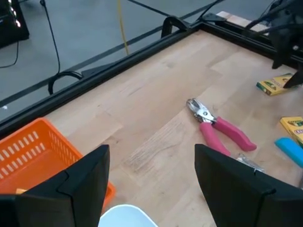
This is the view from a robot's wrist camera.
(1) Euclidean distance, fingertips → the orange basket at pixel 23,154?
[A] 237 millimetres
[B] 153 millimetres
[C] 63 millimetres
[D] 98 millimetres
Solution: [A]
